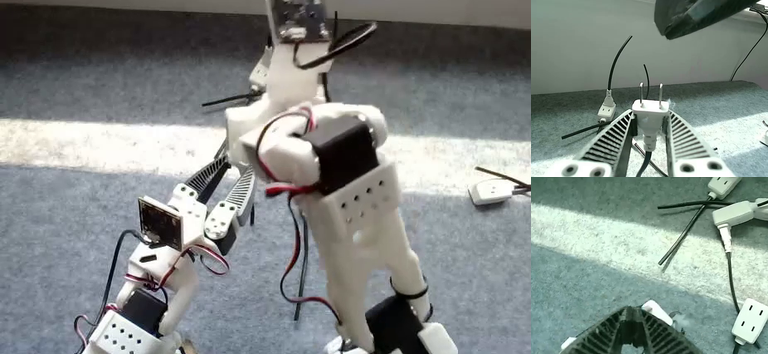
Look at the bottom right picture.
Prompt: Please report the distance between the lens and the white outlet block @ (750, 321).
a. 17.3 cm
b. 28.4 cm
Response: b

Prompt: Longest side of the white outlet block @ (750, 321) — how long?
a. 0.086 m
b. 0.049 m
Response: b

